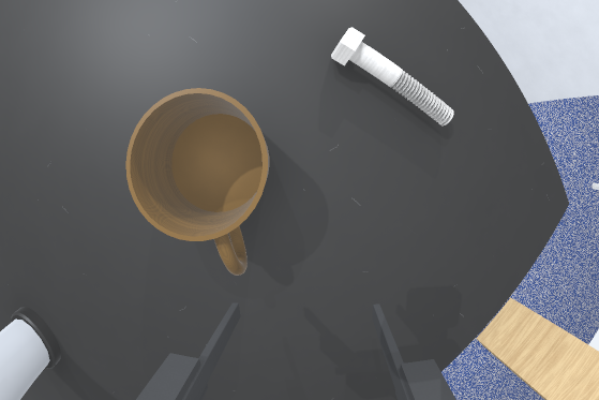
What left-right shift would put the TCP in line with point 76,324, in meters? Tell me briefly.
Looks like 0.278 metres to the left.
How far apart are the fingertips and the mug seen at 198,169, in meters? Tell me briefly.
Around 0.140 metres, I'd say.
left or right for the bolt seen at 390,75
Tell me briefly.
Looks like right.
